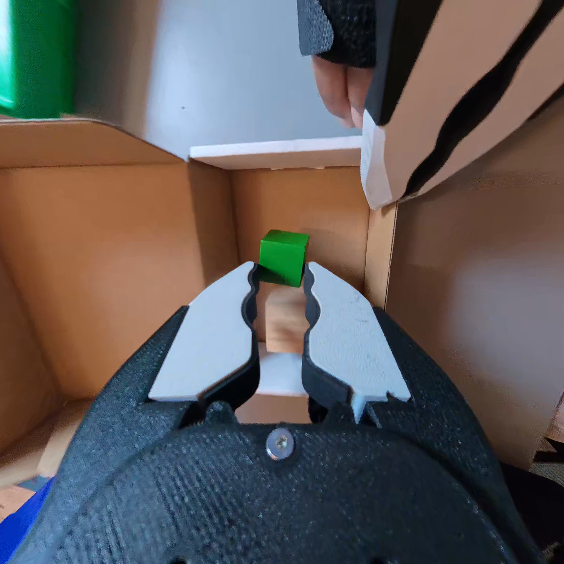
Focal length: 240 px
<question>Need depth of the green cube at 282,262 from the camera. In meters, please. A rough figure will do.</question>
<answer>0.13 m</answer>
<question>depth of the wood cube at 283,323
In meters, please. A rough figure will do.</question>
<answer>0.16 m</answer>
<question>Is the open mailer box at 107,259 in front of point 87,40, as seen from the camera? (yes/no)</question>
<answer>yes</answer>
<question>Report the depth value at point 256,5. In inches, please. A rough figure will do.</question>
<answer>6 in</answer>
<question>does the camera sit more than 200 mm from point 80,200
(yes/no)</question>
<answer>no</answer>
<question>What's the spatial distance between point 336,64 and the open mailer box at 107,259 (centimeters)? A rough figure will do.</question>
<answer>15 cm</answer>
